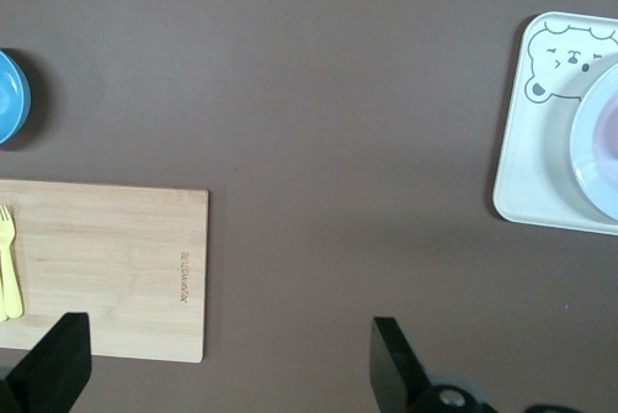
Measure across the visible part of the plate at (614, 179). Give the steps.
Real size ~ 18.8 cm
Edge pixels: (610, 68), (610, 216)
Apparent size = 216 - 68 = 148 px
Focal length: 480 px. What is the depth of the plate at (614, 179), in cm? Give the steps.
Depth = focal length * real size / apparent size = 480 * 18.8 / 148 = 61.0 cm
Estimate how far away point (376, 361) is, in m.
0.140
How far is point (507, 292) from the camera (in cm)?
63.2
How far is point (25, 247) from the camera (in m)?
0.640
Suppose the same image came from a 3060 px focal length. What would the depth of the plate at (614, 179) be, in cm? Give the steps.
Depth = focal length * real size / apparent size = 3060 * 18.8 / 148 = 388.7 cm
